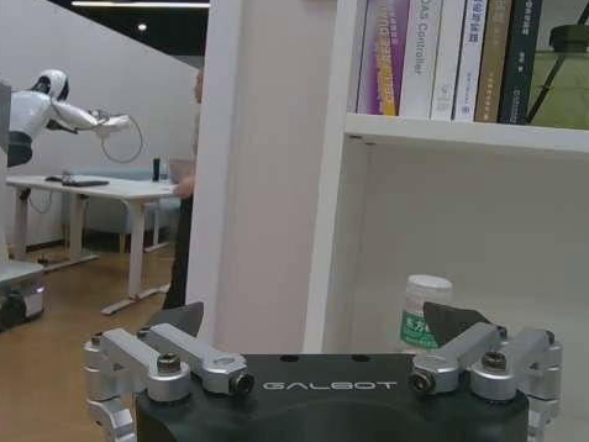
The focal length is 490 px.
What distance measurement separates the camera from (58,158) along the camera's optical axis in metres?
4.134

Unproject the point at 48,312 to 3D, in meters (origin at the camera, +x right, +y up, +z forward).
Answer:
(-1.436, -0.536, 2.817)

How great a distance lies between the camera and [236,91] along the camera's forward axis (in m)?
0.721

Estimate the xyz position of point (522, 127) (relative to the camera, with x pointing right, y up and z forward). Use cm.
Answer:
(19.3, 7.9, 40.7)

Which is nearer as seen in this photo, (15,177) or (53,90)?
(53,90)

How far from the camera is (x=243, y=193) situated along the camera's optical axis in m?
0.740

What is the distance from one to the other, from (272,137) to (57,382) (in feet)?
6.121

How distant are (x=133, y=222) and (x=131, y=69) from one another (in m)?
2.674

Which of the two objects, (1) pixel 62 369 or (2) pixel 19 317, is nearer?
(1) pixel 62 369

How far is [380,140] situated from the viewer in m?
0.515

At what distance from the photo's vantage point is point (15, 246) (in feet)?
10.919

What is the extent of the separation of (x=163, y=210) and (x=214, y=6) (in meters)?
4.155

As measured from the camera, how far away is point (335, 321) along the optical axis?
1.758 feet

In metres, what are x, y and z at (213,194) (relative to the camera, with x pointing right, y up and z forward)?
(-0.126, 0.041, 0.742)

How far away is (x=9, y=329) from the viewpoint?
2.536 metres

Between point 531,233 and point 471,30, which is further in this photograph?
point 531,233

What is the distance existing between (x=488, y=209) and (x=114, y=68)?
4.883 metres

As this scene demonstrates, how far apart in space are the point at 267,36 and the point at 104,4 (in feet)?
21.321

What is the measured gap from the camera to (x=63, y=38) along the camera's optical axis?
4.122 m

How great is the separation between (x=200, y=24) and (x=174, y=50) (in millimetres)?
490

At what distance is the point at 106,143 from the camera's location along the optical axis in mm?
4640

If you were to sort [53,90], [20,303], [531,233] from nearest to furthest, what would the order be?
[531,233] → [20,303] → [53,90]

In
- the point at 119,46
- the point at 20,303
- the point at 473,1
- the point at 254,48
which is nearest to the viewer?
the point at 473,1
